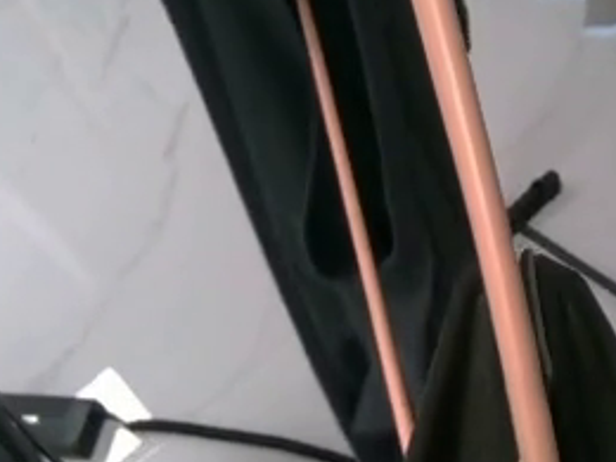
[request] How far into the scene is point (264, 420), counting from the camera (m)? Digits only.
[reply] 1.29
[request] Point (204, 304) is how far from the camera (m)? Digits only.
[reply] 1.47
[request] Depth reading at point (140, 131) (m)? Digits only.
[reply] 1.81
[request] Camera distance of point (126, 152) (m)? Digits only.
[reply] 1.78
